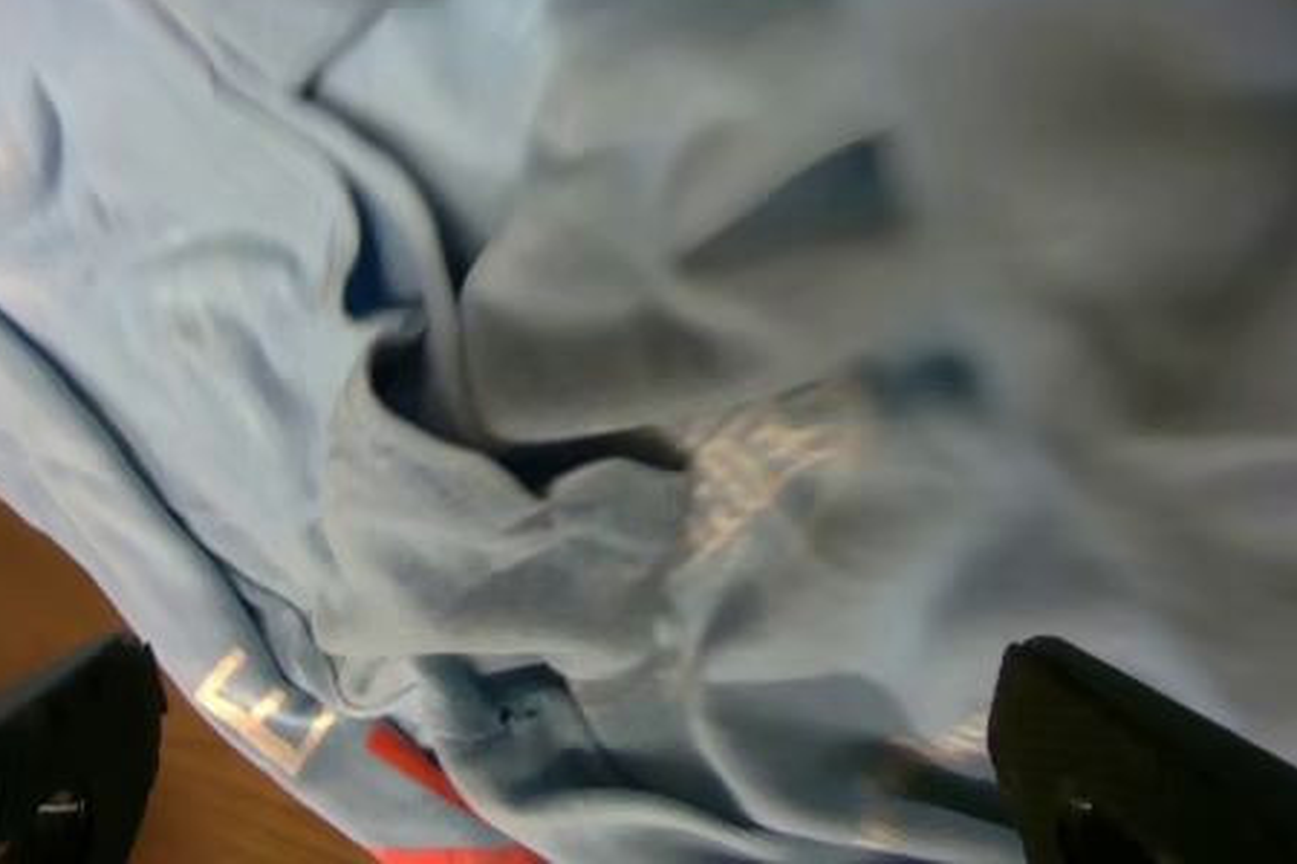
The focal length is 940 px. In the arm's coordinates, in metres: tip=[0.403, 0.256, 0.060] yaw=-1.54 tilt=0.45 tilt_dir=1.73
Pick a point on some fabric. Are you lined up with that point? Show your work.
Fabric: at (677, 273)
Where the gripper would land: (759, 389)
Gap right in the image ≈ -0.014 m
Gap up in the image ≈ 0.017 m
Image right, in the arm's axes = (cos(yaw), sin(yaw)) = (cos(-1.54), sin(-1.54)) = (0.031, -1.000)
Image up, in the arm's axes = (-sin(yaw), cos(yaw)) = (1.000, 0.031)
Move = gap right · image right + gap up · image up = -0.014 · (0.031, -1.000) + 0.017 · (1.000, 0.031) = (0.017, 0.015) m
Goal = tip + move = (0.403, 0.256) + (0.017, 0.015) = (0.420, 0.271) m
Distance to move = √(0.017² + 0.015²) = 0.023 m
Lined up (within 0.02 m)? 0.023 ≥ 0.02, so no
